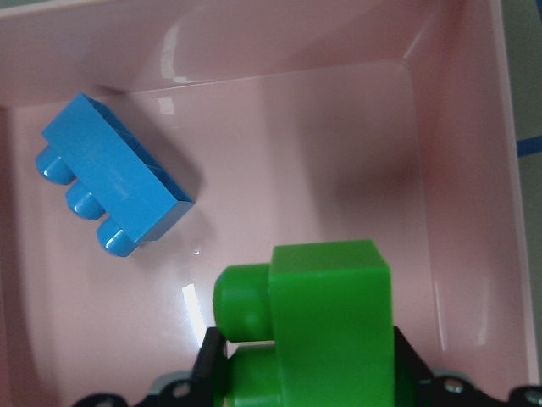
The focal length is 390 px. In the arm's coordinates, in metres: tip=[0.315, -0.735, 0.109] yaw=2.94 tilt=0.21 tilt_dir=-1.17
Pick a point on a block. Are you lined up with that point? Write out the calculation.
Block: at (121, 184)
Going straight down, the gripper lands at: (302, 348)
Error right in the picture ~ -0.112 m
Error up in the picture ~ 0.077 m
Picture right, in the arm's axes = (cos(yaw), sin(yaw)) = (cos(2.94), sin(2.94)) = (-0.980, 0.200)
Picture up, in the arm's axes = (-sin(yaw), cos(yaw)) = (-0.200, -0.980)
Move = error right * picture right + error up * picture up = -0.112 * (-0.980, 0.200) + 0.077 * (-0.200, -0.980) = (0.094, -0.098) m
Target = tip + move = (0.315, -0.735) + (0.094, -0.098) = (0.409, -0.833) m
Distance to move = sqrt(0.094**2 + (-0.098)**2) = 0.136 m
Lined up (within 0.02 m)? 0.136 >= 0.02, so no
